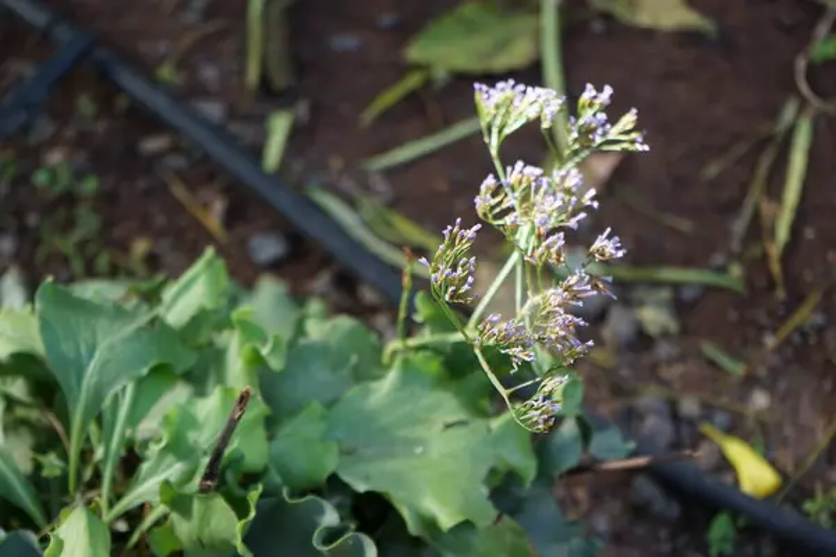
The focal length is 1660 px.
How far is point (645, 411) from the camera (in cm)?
108.0
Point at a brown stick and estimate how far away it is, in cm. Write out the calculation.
Location: (223, 442)
Endpoints: (202, 492), (248, 387)
Size in pixels = √((248 − 202)² + (492 − 387)²) = 115 px
Physical size ≈ 4.8 cm
Depth = focal length × physical size / size in pixels = 1660 × 4.8 / 115 = 69.3 cm
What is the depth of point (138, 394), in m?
0.766
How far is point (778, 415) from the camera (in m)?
1.072
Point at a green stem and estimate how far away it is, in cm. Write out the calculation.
Location: (116, 443)
Endpoints: (102, 515), (128, 383)
Size in pixels = √((128 − 102)² + (515 − 383)²) = 135 px
Physical size ≈ 6.1 cm
Depth = focal length × physical size / size in pixels = 1660 × 6.1 / 135 = 75.0 cm
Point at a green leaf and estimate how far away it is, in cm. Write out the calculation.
Location: (99, 352)
Endpoints: (74, 489), (99, 302)
Size in pixels = √((99 − 74)² + (489 − 302)²) = 189 px
Physical size ≈ 8.7 cm
Depth = focal length × physical size / size in pixels = 1660 × 8.7 / 189 = 76.4 cm
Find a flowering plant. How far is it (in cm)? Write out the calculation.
Location: (532, 245)
Endpoints: (513, 415), (549, 89)
Size in pixels = √((549 − 513)² + (415 − 89)²) = 328 px
Physical size ≈ 12.8 cm
Depth = focal length × physical size / size in pixels = 1660 × 12.8 / 328 = 64.8 cm
